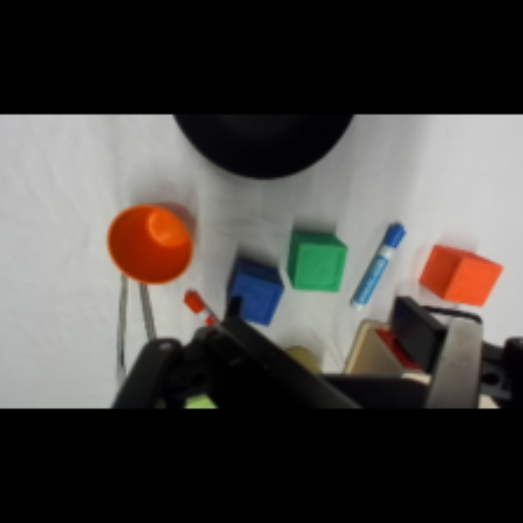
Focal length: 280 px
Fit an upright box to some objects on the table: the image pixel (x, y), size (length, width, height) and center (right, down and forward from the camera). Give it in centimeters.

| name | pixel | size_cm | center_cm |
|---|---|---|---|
| green cube | [316, 262] | [6.1, 6.0, 5.0] | [6.2, -0.3, 34.1] |
| blue cube | [260, 288] | [6.4, 6.1, 4.9] | [-1.1, 3.5, 35.0] |
| orange cube | [456, 276] | [6.2, 6.0, 5.3] | [24.5, 1.5, 35.6] |
| red marker | [192, 300] | [5.5, 1.8, 1.5] | [-8.0, 6.3, 37.4] |

